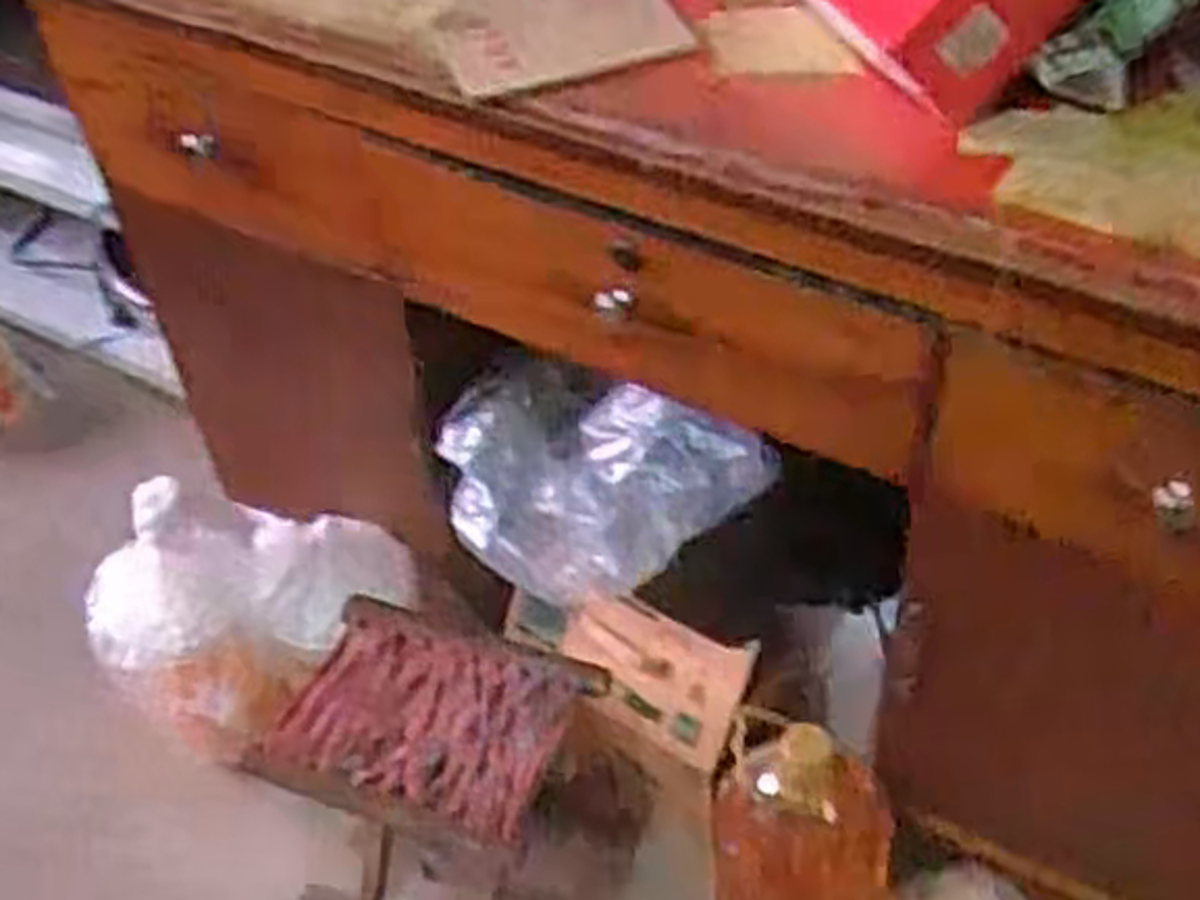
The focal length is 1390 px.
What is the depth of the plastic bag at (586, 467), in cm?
128.2
